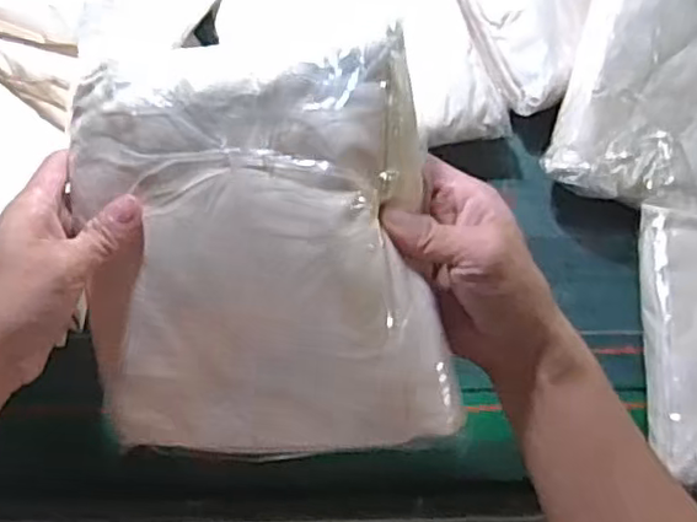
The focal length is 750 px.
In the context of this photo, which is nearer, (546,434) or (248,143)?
(248,143)

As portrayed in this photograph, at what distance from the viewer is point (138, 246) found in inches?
15.65

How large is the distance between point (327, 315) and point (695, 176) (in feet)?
1.351

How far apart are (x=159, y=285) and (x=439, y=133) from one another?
0.328 m

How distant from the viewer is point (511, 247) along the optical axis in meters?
0.400

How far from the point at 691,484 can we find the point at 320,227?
1.243ft

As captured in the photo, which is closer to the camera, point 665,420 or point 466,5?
point 665,420

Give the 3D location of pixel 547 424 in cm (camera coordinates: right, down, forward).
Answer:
(10.6, 8.8, 42.3)

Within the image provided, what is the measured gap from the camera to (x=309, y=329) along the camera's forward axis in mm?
408

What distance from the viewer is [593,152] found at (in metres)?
0.636

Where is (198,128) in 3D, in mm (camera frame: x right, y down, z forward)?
(-77, -69, 379)

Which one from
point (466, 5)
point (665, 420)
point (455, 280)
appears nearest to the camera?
point (455, 280)

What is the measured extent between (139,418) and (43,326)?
9.0cm

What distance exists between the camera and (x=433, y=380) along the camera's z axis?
1.341 ft

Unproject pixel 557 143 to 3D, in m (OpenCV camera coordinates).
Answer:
(0.175, -0.100, 0.658)

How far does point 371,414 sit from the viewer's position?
0.416m

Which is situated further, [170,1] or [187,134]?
[170,1]

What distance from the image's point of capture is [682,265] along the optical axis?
648 millimetres

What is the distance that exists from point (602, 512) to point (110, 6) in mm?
501

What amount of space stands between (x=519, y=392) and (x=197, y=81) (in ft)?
0.795

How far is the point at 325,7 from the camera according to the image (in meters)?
0.684

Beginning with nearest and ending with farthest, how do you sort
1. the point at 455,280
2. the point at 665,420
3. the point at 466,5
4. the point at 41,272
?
1. the point at 41,272
2. the point at 455,280
3. the point at 665,420
4. the point at 466,5

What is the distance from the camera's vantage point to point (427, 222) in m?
0.405
